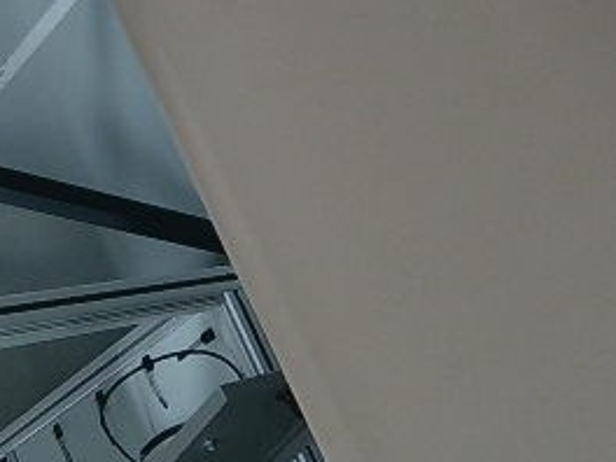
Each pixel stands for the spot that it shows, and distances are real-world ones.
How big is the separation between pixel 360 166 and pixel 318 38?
0.238ft

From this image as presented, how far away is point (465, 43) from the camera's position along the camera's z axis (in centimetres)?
51.5

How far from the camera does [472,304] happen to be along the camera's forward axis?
1.695ft

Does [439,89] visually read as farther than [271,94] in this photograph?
No

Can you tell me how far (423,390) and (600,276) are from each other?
10.6 cm

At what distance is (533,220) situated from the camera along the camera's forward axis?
497mm

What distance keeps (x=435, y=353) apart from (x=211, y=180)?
16.8 cm

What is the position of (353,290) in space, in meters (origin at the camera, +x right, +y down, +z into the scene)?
(0.023, 0.030, 0.557)

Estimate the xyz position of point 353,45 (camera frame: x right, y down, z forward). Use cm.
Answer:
(2.3, -9.5, 55.3)

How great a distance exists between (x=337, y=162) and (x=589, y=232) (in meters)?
0.138

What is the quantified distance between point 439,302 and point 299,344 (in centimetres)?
8.9

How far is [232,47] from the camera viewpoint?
60.3 centimetres

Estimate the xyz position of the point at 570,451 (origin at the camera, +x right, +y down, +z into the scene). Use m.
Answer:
(0.115, 0.097, 0.490)

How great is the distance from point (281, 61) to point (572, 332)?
0.211 meters

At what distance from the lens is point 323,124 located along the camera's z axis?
0.566 m

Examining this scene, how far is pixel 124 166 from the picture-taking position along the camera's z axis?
6.297 feet

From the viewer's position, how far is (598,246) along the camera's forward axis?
48.0 cm

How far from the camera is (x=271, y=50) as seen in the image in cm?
58.5

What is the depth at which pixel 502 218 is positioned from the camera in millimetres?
506
